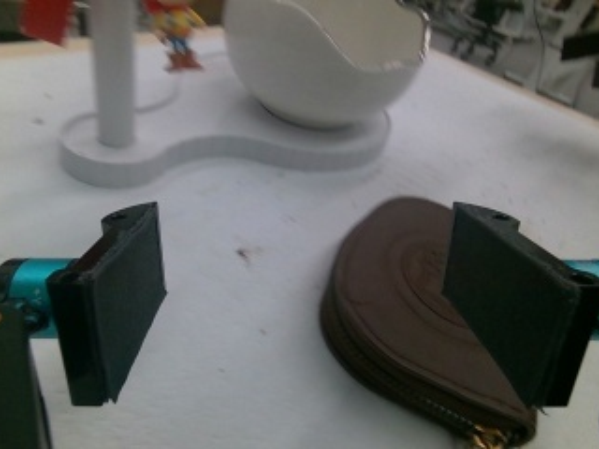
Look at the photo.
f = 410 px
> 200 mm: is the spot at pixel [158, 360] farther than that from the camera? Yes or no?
No
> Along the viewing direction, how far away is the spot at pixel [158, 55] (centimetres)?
Approximately 33.1 cm
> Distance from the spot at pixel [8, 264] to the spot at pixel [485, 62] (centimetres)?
Approximately 358.8 cm
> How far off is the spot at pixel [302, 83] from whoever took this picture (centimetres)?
Approximately 24.0 cm
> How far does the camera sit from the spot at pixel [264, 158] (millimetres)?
Approximately 259 mm
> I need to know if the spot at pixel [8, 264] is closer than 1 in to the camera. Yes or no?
No
